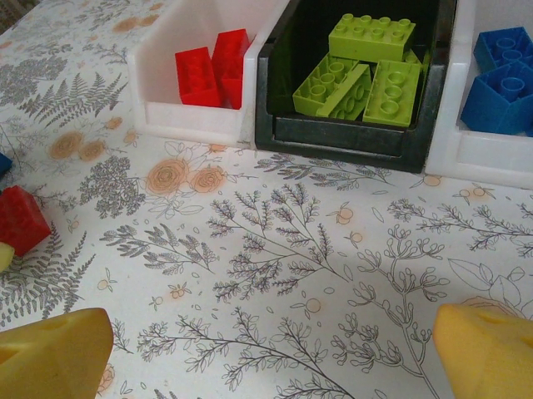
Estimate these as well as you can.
Tool tip up/down in camera frame to the white container seen at (193,22)	up
camera-to-lime green brick seen at (363,39) distance	262 millimeters
the white container seen at (193,22) offset left or right of the gripper	left 74 millimeters
alignment offset from the gripper axis to the lime green brick seen at (363,39)	right 77 millimeters, then up 79 millimeters
fingertip aim correction toward the black container seen at (295,47)	right 22 millimeters, then up 72 millimeters
the red lego seen at (25,228) side-to-side offset from the fingertips	left 207 millimeters
